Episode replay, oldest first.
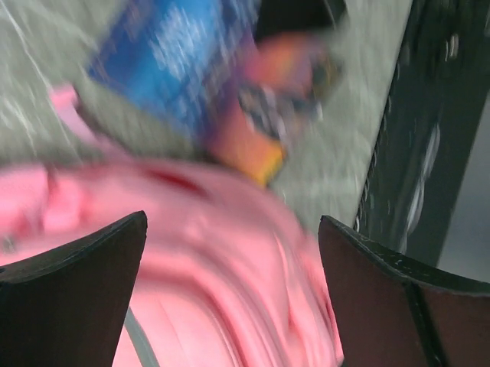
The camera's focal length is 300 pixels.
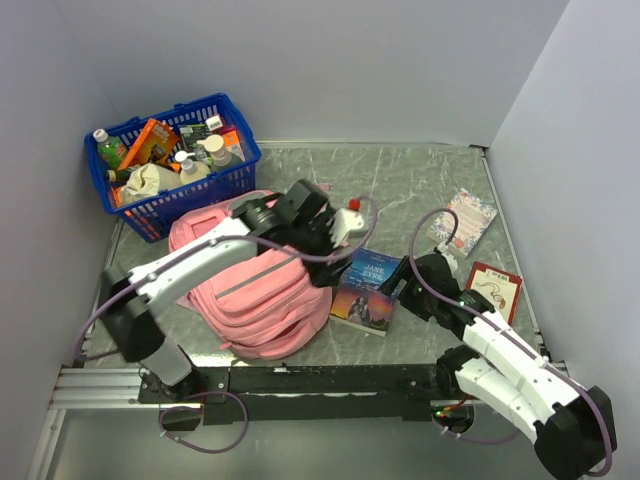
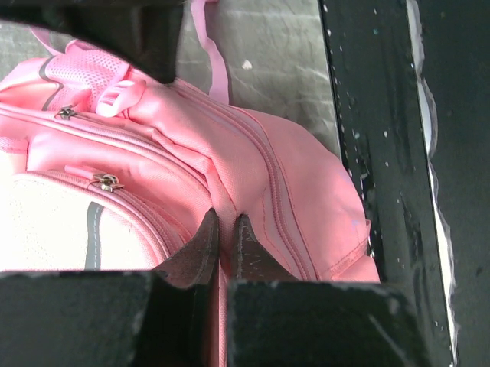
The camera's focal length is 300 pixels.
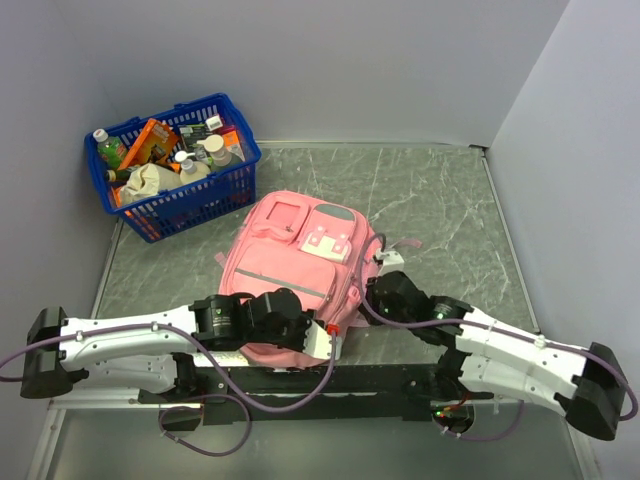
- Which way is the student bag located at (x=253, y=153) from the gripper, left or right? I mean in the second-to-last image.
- Right.
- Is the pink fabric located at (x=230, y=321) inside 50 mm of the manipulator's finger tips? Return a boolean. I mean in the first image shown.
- False
